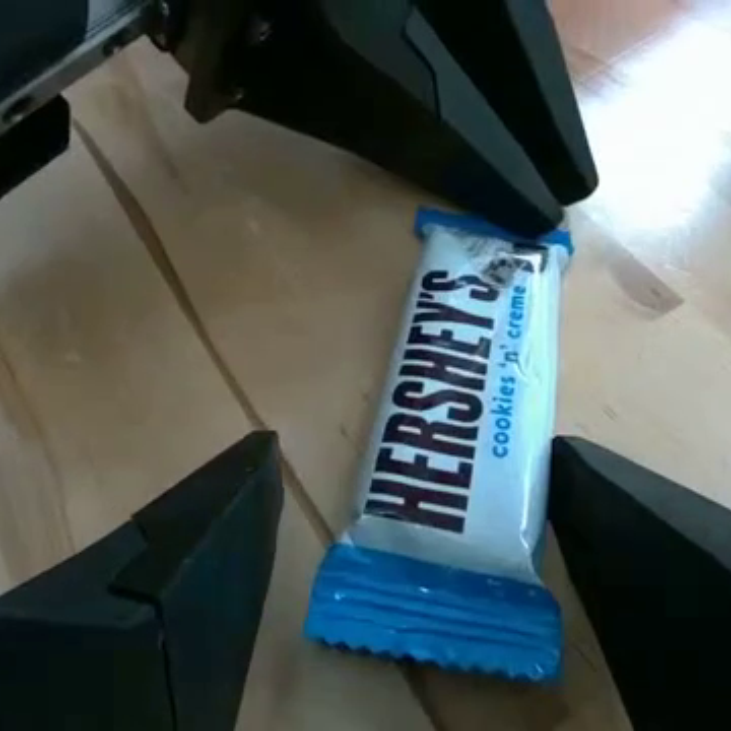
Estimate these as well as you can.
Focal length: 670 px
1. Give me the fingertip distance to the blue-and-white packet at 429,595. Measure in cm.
Approx. 2.2 cm.
